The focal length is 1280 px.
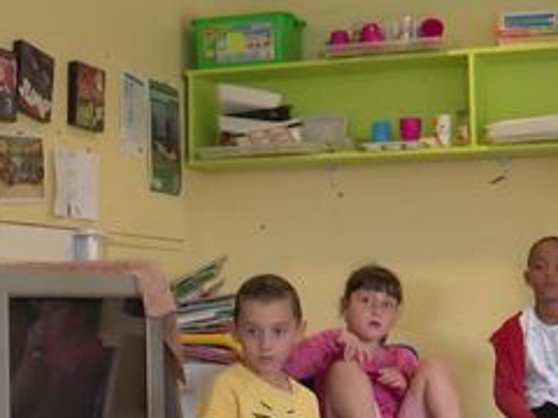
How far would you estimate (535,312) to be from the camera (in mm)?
4339

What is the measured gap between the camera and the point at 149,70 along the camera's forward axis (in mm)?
4571

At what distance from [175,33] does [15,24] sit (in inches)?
49.3

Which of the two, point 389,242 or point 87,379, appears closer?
point 87,379

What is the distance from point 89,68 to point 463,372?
1.78 m

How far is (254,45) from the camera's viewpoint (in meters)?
4.79

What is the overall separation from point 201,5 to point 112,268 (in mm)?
2142

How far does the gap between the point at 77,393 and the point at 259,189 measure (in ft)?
7.09

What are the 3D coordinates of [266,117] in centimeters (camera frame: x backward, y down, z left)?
(-477, -34, 5)

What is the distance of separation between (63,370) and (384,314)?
4.60 ft

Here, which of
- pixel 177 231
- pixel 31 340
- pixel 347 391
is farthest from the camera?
pixel 177 231

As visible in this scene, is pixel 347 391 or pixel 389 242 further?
pixel 389 242

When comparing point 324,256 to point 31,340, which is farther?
point 324,256

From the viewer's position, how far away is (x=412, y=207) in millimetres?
4837

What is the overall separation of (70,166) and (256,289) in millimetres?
875

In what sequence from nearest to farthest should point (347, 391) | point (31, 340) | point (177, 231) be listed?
point (31, 340) → point (347, 391) → point (177, 231)

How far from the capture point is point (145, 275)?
321 cm

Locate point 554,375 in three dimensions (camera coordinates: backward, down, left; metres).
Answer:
(-4.22, 0.53, -0.88)

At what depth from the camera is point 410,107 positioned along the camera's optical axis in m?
4.81

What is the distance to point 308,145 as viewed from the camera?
183 inches

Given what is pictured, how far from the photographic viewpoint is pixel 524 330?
4273mm

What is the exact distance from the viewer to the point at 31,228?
3.62m

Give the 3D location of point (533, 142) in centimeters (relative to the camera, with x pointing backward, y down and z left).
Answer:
(-452, -23, -86)
